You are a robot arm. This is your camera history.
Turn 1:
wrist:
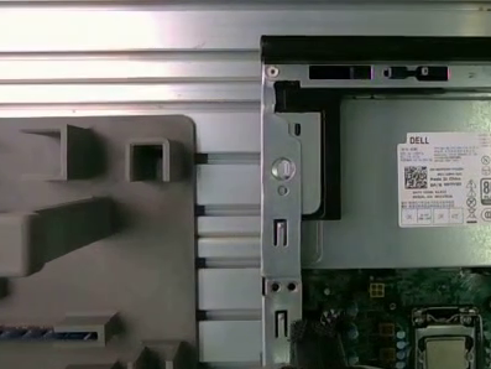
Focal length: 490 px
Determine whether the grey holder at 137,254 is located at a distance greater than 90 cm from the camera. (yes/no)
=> No
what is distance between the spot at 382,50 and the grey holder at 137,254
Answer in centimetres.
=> 25.0
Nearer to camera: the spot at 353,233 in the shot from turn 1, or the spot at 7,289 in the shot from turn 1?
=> spot at 353,233 in the shot from turn 1
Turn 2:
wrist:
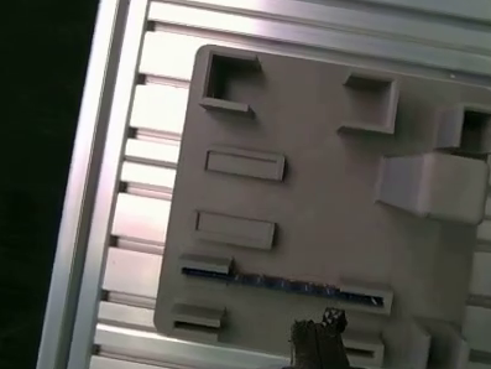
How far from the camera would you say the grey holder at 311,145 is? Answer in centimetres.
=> 34.4
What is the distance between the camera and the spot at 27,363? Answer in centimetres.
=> 124.0
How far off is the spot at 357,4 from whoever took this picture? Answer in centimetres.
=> 34.4
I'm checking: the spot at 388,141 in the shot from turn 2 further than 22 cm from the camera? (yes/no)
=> Yes
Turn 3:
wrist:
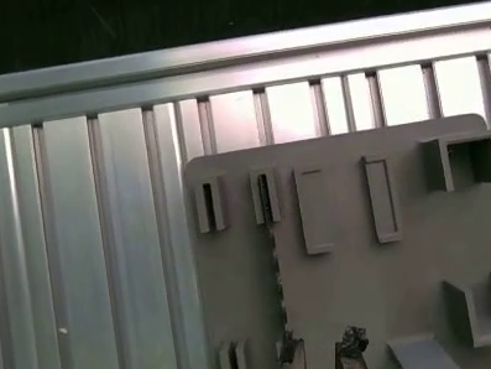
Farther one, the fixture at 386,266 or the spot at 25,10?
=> spot at 25,10
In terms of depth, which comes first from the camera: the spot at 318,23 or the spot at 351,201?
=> spot at 351,201
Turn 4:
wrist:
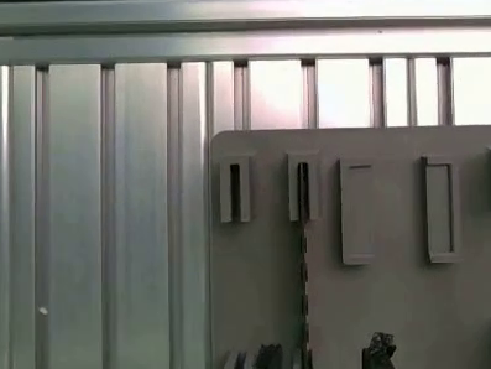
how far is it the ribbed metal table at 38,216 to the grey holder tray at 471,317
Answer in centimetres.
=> 25.6
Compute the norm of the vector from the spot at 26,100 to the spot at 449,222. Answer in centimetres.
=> 25.3
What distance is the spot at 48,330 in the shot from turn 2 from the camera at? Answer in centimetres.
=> 37.4
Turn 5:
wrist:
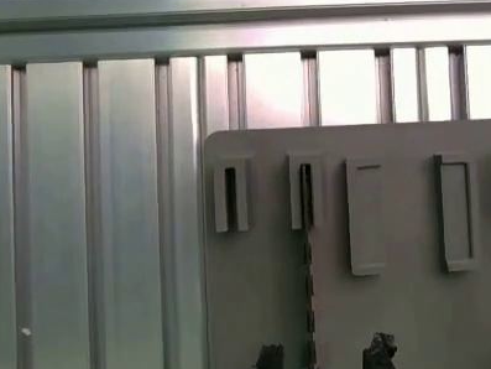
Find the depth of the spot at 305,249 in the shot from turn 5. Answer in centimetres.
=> 24.7
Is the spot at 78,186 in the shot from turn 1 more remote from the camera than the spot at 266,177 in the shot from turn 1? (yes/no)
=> Yes
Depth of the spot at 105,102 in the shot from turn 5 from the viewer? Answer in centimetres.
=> 26.8
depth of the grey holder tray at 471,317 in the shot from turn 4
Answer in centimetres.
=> 27.2
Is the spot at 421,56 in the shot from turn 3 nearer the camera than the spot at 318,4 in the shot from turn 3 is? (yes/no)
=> Yes
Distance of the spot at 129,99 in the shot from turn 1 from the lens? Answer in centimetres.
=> 38.0
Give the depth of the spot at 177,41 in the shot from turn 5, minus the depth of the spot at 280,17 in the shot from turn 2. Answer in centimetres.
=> -8.6
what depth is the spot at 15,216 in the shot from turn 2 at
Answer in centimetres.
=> 122.6
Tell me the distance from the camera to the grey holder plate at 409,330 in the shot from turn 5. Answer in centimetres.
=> 25.2
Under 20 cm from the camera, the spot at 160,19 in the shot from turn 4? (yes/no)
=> No
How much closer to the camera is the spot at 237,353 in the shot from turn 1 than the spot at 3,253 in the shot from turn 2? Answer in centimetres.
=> 85.1
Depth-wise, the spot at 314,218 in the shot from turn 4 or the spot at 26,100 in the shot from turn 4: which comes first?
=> spot at 314,218 in the shot from turn 4
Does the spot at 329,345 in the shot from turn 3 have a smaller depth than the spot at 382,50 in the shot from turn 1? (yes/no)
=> No
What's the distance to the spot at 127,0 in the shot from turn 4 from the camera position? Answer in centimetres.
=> 28.9
